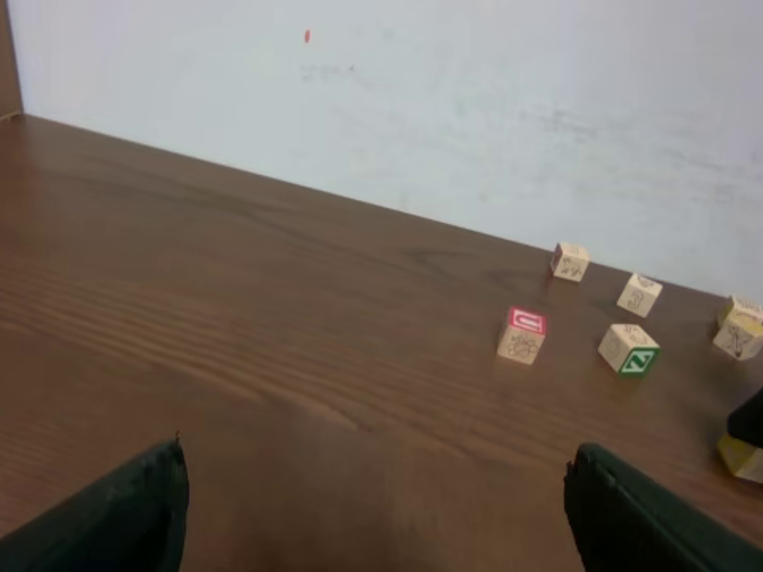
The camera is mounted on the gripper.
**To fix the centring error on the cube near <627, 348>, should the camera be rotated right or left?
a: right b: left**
a

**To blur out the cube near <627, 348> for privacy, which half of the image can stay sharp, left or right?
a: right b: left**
b

